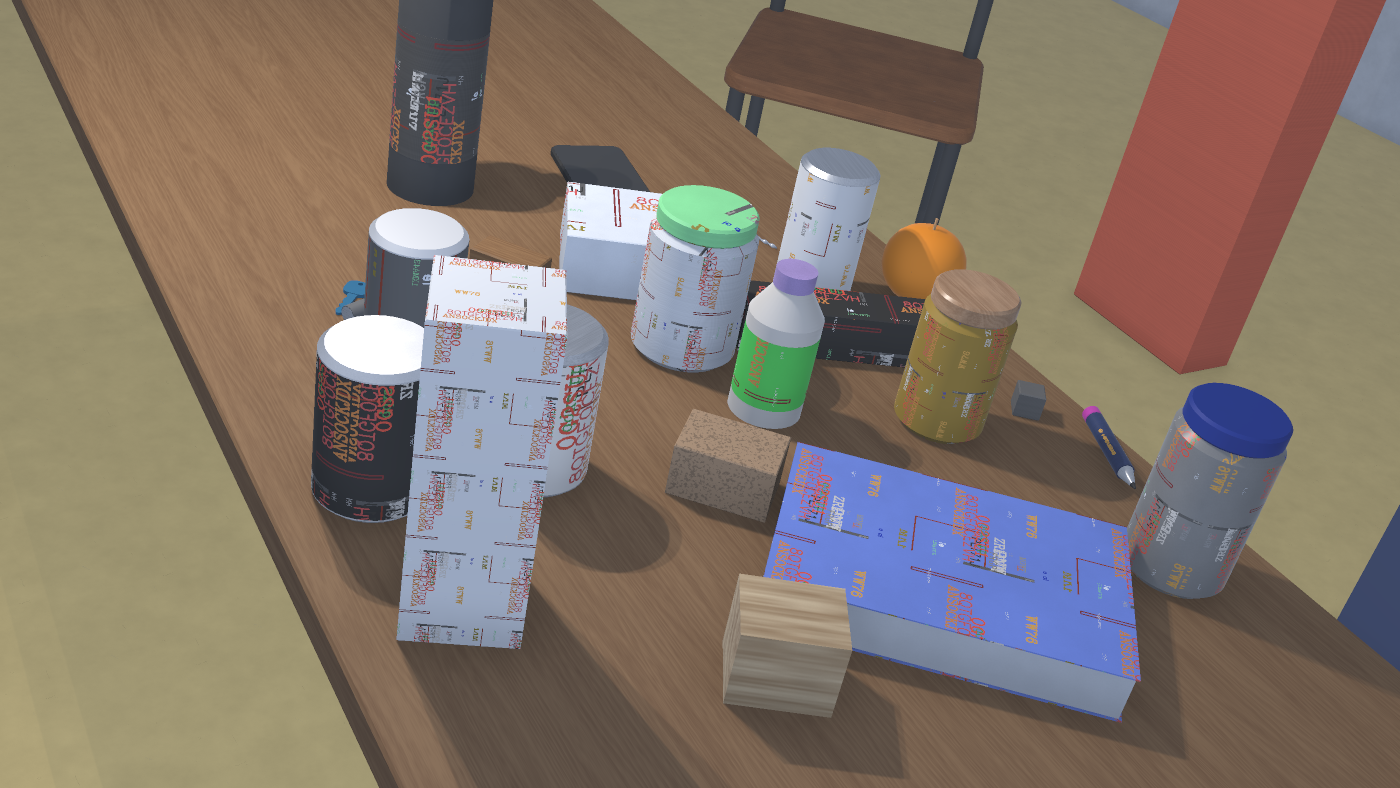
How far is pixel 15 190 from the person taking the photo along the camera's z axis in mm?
2678

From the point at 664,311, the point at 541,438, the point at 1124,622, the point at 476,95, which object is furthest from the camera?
the point at 476,95

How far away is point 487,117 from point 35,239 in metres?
1.443

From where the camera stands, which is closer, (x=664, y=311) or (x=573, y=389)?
(x=573, y=389)

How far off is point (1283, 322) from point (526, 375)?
2765mm

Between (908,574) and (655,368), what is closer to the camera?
(908,574)

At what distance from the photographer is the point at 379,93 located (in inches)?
57.33

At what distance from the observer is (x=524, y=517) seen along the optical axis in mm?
791

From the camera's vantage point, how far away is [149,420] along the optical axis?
218.8 cm

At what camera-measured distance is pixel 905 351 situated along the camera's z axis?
1181mm

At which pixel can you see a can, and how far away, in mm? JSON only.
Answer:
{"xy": [366, 417], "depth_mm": 866}

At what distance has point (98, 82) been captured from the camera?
1.365 meters

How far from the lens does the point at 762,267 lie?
50.85 inches

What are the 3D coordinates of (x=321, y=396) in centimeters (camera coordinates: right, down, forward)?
(-22.4, 0.1, 87.5)

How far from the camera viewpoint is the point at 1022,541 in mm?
959

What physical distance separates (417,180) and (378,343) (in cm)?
41.6

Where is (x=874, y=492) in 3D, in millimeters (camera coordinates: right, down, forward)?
(115, 65, 976)

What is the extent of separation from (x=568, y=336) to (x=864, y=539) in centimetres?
22.5
